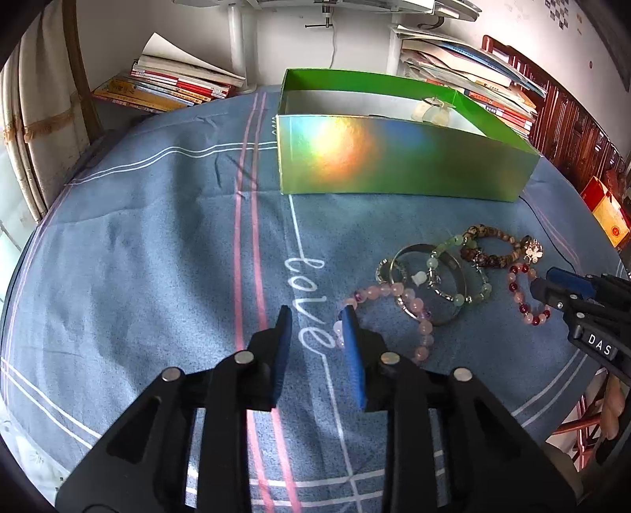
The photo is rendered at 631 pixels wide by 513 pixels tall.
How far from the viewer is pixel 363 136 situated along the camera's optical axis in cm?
16.0

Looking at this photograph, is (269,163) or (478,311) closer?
(478,311)

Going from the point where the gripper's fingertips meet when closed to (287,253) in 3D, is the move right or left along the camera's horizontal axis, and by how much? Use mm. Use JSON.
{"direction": "left", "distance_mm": 19}

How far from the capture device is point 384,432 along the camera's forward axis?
0.097 metres

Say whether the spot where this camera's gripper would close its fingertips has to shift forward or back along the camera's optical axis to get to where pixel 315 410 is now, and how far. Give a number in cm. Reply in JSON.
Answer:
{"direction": "back", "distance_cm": 2.4}

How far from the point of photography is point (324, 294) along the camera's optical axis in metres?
0.150

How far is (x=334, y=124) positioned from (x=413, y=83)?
9.80 inches

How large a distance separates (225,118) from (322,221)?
266 millimetres

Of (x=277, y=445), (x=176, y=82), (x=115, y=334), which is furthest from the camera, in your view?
(x=176, y=82)

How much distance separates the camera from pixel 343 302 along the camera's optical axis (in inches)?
5.78

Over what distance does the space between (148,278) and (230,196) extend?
101 millimetres

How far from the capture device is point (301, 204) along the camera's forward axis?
0.654 feet

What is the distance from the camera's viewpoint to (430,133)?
156 millimetres

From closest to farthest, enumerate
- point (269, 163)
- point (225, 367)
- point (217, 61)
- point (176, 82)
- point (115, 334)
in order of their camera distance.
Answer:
point (225, 367)
point (115, 334)
point (269, 163)
point (176, 82)
point (217, 61)

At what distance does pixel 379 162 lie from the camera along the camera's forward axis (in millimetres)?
180

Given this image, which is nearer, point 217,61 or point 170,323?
point 170,323

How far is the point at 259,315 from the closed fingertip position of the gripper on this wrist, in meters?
0.034

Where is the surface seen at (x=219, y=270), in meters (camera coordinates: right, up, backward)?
(-0.065, -0.013, -0.157)

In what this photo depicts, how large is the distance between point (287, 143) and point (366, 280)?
0.365 ft

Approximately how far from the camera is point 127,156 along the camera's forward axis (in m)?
0.270

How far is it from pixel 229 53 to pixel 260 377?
0.622m

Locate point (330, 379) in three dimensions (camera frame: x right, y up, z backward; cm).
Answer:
(0.8, -6.9, -11.7)

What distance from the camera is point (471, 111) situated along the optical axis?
0.264 meters

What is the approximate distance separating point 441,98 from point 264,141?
29.0cm

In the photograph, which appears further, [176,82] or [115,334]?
[176,82]

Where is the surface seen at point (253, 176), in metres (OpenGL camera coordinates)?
(-0.060, 0.072, -0.223)

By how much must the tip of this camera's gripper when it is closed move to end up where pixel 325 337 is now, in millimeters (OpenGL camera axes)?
(6, -14, -2)
